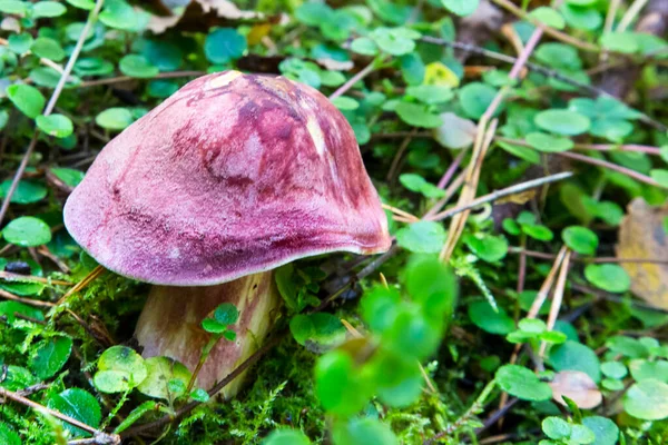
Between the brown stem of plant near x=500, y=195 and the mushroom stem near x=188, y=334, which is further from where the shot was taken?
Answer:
The brown stem of plant
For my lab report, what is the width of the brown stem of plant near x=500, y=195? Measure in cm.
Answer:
About 0.2 cm
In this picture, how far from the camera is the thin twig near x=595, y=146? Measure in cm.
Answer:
About 32.6 cm
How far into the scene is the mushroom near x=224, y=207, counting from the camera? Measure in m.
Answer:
About 0.216 m
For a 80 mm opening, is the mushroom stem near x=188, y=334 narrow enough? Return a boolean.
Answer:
True
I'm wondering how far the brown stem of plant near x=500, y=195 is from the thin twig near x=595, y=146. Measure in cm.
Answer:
About 6.7 cm
